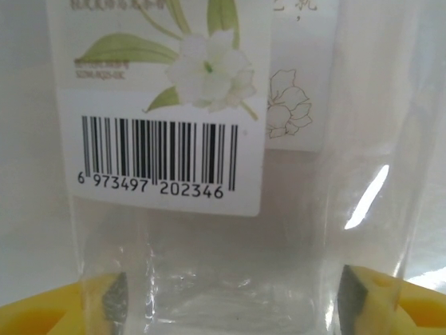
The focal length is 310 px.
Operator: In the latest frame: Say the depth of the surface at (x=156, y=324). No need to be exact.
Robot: 12 centimetres
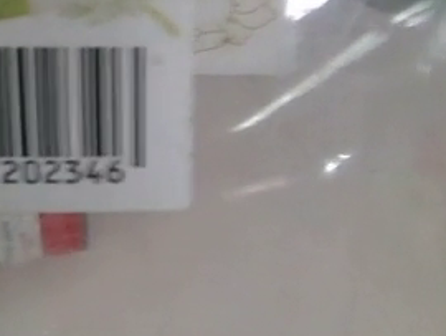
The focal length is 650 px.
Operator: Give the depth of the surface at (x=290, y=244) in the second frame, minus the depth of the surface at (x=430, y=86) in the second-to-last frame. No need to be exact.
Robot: 25 centimetres
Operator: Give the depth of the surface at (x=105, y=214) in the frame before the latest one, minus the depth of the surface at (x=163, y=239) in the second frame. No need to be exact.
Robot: -22 centimetres
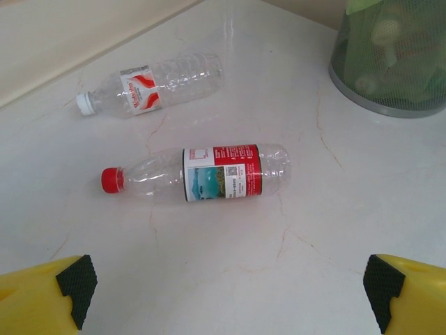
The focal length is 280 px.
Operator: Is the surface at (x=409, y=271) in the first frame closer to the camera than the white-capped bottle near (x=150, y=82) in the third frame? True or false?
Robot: true
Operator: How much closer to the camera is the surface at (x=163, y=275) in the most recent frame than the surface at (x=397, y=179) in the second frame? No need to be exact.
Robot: 7 centimetres
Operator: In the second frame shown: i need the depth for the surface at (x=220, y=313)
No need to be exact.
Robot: 32 centimetres
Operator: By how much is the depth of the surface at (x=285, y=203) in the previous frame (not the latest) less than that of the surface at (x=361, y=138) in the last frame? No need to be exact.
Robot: 6 centimetres
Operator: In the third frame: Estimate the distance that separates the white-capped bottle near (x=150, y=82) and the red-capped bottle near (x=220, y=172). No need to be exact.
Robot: 19 centimetres
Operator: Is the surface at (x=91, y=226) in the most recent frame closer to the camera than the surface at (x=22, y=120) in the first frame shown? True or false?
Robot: false
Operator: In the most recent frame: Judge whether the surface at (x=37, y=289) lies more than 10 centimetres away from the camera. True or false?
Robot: false
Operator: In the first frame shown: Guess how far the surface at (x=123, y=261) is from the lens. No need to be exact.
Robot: 11 centimetres
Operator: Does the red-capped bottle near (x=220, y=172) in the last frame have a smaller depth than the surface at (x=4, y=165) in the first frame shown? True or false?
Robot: false
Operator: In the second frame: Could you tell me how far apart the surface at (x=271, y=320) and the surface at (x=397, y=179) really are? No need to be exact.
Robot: 11 centimetres
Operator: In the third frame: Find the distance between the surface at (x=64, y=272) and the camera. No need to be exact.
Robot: 8 centimetres
